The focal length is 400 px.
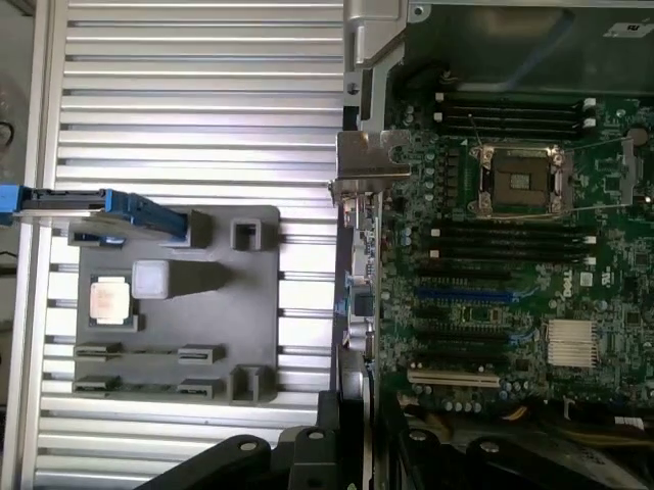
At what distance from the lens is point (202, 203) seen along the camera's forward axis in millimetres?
435

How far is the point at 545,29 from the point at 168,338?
0.44m

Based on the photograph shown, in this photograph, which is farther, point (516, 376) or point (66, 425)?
point (66, 425)

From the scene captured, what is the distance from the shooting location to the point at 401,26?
0.27m

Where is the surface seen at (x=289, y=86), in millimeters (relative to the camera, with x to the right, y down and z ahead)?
(-39, -178, 435)

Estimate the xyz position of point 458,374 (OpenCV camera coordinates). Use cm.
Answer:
(12.7, 12.0, 38.6)

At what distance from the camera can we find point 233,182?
434mm

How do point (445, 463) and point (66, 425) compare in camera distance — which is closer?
point (445, 463)

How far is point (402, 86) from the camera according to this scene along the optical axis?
39.8 centimetres

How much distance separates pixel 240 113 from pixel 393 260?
229 mm

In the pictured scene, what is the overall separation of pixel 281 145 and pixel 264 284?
0.491ft

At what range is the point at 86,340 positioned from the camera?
1.388 feet

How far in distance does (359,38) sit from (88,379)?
1.339 ft

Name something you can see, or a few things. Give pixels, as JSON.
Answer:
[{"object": "gpu", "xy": [357, 267]}]

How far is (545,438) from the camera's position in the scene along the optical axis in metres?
0.34

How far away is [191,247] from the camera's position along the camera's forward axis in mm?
402

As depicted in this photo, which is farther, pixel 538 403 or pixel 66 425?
pixel 66 425

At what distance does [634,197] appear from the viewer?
0.39 m
